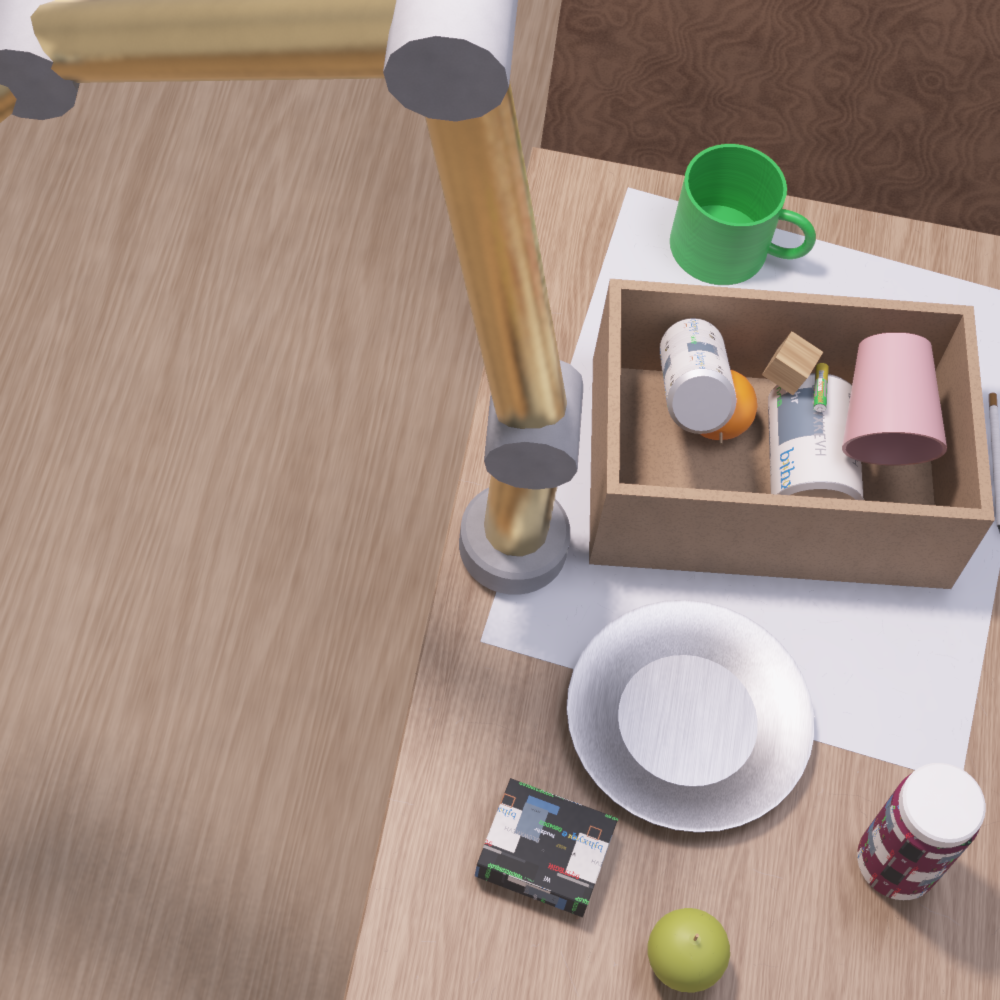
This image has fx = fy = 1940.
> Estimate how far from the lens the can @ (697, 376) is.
1.47 meters
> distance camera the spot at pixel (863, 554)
1.55 meters
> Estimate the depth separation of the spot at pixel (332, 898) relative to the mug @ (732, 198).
0.62 meters
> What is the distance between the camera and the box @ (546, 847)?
1.43 meters
